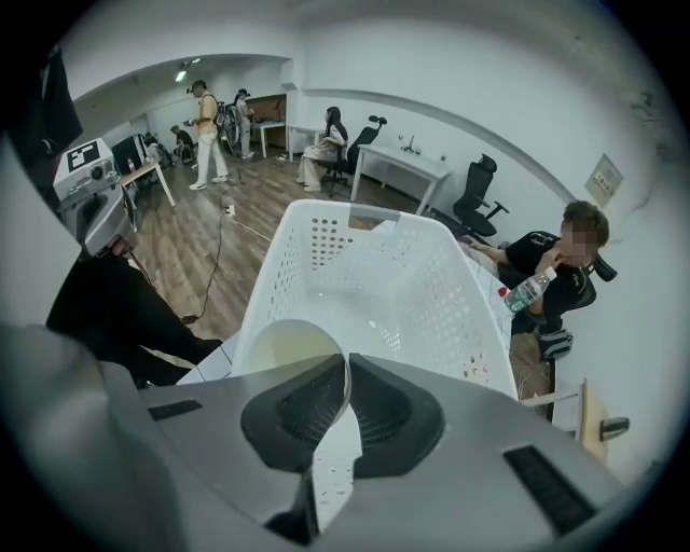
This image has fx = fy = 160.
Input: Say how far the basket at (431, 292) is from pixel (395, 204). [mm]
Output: Looks like 2470 millimeters.
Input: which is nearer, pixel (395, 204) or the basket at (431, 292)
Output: The basket at (431, 292), it seems.
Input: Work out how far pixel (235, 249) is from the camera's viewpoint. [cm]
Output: Its depth is about 139.9 centimeters.
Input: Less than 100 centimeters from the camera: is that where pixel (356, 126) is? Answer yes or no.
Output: No
